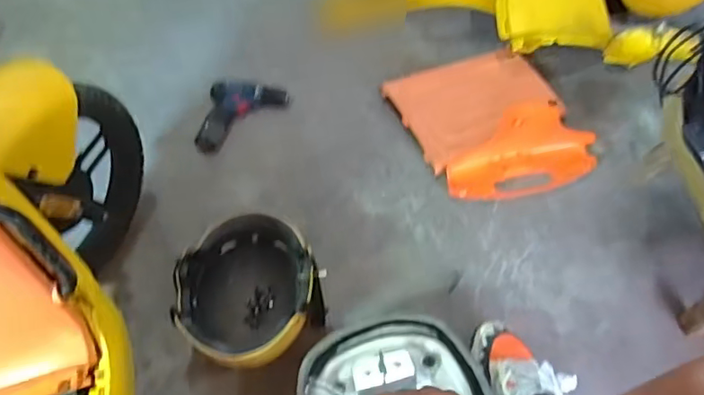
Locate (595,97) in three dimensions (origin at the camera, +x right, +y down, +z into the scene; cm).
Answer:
(51.5, -21.1, 112.5)

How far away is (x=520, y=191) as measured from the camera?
105.1 centimetres

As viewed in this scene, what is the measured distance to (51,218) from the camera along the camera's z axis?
0.755 meters

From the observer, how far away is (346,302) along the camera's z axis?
3.103ft

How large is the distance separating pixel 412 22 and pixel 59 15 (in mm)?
957

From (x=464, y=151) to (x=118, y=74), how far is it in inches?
33.85

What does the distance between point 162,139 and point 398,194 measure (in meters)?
0.529

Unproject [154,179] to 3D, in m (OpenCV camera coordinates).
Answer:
(-0.412, -0.037, 1.114)

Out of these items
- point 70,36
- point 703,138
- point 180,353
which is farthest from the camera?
point 70,36

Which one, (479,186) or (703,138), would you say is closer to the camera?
(703,138)

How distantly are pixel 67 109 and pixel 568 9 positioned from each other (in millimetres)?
1018

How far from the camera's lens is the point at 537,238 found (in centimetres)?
100.0

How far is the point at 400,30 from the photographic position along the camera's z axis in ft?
3.949

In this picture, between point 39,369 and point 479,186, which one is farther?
point 479,186

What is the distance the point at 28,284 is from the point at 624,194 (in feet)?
3.229

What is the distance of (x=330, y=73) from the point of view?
1234mm

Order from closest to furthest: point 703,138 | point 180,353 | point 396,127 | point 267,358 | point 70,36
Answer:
1. point 703,138
2. point 267,358
3. point 180,353
4. point 396,127
5. point 70,36

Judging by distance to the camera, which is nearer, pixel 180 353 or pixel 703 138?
pixel 703 138

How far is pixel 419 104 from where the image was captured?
112.0cm

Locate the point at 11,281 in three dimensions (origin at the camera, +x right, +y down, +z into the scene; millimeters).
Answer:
(-364, 90, 569)

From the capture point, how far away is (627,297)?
36.63 inches

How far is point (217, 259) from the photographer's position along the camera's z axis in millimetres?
919

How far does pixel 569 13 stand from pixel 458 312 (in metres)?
0.716
